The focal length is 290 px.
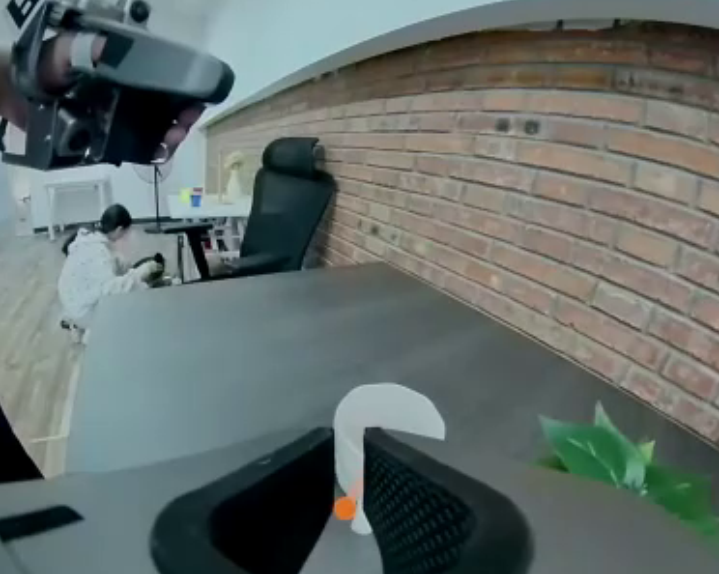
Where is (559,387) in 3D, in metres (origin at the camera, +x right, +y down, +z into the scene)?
(0.357, 0.178, 0.449)

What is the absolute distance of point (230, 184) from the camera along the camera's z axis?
6.082ft

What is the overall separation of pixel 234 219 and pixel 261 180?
0.249 m

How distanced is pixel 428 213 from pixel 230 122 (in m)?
2.457

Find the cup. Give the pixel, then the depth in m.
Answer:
(391,416), 0.282 m

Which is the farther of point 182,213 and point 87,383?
point 182,213

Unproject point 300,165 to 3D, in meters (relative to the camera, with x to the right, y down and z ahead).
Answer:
(-0.246, -0.511, 1.162)

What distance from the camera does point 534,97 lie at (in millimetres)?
512

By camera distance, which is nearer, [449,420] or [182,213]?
[449,420]

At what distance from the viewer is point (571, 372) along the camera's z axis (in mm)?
495

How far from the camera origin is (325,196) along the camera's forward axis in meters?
1.120

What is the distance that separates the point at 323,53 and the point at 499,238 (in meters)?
0.867

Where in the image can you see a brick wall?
[663, 219]

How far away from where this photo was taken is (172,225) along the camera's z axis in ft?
3.830

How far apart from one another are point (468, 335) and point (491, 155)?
41.9 centimetres

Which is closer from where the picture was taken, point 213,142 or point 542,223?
point 542,223

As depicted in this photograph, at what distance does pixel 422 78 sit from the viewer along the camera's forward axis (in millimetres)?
732

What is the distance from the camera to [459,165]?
697 mm

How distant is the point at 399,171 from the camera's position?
0.863 meters
